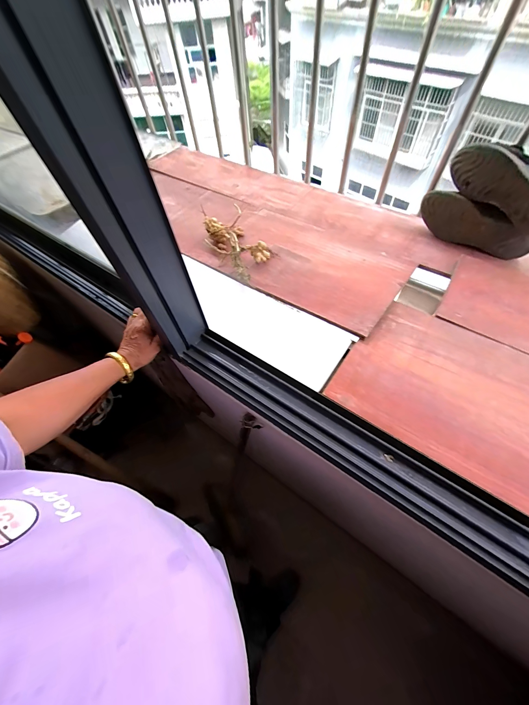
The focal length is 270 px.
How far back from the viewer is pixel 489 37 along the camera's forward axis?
1504 mm

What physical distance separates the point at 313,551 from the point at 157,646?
1387mm

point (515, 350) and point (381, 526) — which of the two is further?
point (381, 526)

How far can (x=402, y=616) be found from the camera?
3.317ft

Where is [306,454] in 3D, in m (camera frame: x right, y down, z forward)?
(0.220, 0.541, 1.423)

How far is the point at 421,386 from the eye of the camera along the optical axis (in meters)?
0.452

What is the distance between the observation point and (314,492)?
1381 millimetres

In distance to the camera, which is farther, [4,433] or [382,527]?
[382,527]

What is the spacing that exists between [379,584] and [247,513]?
68.2 centimetres

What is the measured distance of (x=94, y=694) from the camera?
0.144 meters

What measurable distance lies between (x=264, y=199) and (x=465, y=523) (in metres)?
0.838

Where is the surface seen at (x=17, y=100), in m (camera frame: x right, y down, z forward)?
(-0.175, -0.178, 0.190)

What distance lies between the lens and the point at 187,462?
1.223m

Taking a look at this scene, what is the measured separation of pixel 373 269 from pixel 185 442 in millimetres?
1094

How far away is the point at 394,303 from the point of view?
1.800 feet

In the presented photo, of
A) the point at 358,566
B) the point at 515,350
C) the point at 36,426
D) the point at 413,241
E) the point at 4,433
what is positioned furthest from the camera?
the point at 358,566

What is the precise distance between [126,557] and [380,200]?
35.31 inches

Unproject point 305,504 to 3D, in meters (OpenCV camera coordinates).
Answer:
(0.211, 0.787, 1.393)

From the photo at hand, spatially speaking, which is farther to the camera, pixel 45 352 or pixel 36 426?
pixel 45 352

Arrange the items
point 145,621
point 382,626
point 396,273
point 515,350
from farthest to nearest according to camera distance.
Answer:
1. point 382,626
2. point 396,273
3. point 515,350
4. point 145,621

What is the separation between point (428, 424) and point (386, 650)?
3.738 ft

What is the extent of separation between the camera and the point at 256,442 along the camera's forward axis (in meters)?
1.516

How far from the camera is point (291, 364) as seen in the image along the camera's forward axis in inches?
33.21
